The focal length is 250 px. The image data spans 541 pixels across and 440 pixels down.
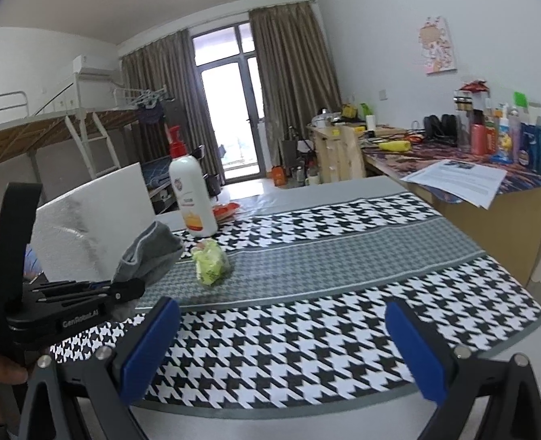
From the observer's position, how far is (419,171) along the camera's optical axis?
551 mm

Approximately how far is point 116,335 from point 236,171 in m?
3.878

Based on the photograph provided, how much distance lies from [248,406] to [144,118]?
3.172 m

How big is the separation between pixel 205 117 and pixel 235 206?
352.7 centimetres

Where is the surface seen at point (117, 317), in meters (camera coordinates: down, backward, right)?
(0.085, -0.178, -0.138)

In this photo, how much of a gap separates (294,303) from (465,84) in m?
1.076

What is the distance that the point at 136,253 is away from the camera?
193mm

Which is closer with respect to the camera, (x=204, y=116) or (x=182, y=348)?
(x=182, y=348)

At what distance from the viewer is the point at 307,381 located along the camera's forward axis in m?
0.155

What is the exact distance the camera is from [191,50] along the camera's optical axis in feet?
10.075

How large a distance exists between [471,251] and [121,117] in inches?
136.20

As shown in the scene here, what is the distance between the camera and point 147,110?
100.14 inches

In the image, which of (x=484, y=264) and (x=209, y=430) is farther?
(x=484, y=264)

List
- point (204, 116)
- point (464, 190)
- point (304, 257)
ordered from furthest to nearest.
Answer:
point (204, 116), point (464, 190), point (304, 257)

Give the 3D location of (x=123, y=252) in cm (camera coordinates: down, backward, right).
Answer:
(4.4, -30.6, -21.0)

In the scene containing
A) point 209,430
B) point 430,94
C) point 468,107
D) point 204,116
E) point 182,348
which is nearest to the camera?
point 209,430

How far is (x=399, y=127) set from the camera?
1597 millimetres

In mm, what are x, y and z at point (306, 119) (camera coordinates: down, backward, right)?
(-1477, -3397, 510)

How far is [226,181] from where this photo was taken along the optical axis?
3943mm

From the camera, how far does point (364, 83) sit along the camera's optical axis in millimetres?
2077

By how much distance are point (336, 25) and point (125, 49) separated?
3429 millimetres

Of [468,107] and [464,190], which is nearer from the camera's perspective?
[464,190]

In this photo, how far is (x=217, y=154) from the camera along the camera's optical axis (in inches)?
147.77
